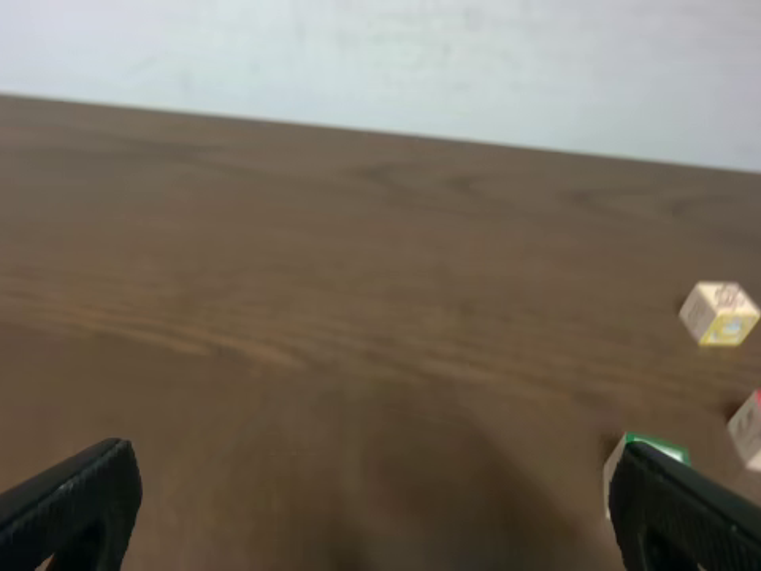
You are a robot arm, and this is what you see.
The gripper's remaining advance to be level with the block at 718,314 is 21.6 centimeters.
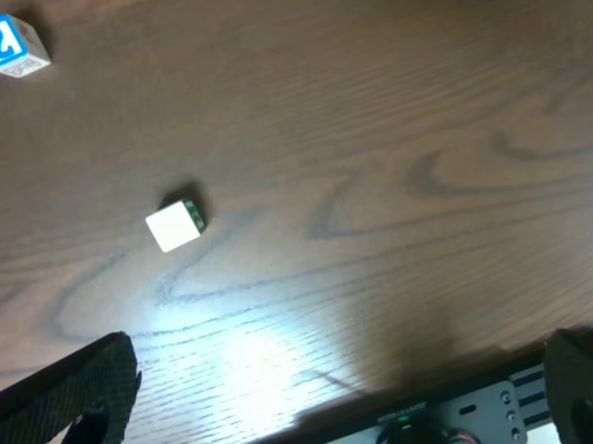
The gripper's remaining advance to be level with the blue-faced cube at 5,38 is 23.4 centimeters.
